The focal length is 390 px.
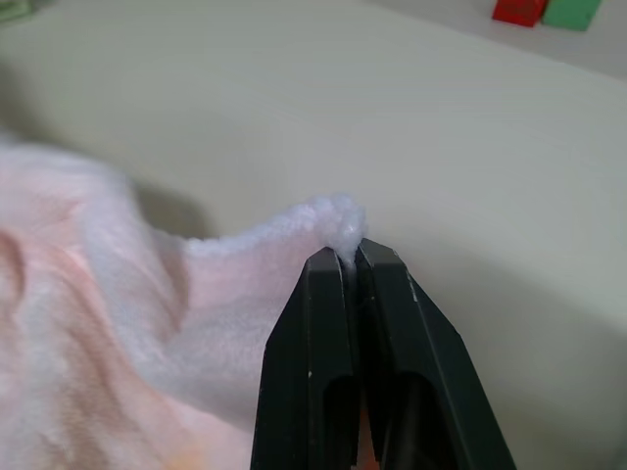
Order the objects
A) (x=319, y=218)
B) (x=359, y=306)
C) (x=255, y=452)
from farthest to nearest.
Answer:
(x=319, y=218)
(x=359, y=306)
(x=255, y=452)

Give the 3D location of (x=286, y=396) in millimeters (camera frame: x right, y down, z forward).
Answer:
(-3, 25, 59)

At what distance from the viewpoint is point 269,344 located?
0.218 ft

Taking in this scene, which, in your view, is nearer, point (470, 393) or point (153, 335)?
point (470, 393)

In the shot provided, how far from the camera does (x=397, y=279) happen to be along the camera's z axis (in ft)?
0.237

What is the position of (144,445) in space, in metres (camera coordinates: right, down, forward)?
(-0.043, 0.055, 0.099)

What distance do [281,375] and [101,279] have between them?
75mm

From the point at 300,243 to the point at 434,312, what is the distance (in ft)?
0.143

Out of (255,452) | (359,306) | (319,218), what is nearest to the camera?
(255,452)

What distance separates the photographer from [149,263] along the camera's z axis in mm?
112

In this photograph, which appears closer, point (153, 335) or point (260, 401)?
point (260, 401)

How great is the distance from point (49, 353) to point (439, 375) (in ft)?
0.354

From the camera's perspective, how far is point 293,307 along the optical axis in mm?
73

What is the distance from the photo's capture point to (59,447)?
95mm

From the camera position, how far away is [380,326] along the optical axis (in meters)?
0.065

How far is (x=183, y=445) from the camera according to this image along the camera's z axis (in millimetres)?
97

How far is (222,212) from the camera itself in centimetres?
20.2

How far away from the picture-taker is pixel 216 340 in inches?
3.83

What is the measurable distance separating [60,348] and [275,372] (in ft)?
0.273

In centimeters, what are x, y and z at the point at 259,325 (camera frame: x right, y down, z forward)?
(-1.3, 2.3, 9.8)

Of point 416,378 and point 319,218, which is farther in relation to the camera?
point 319,218

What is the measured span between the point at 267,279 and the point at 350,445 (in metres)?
0.054
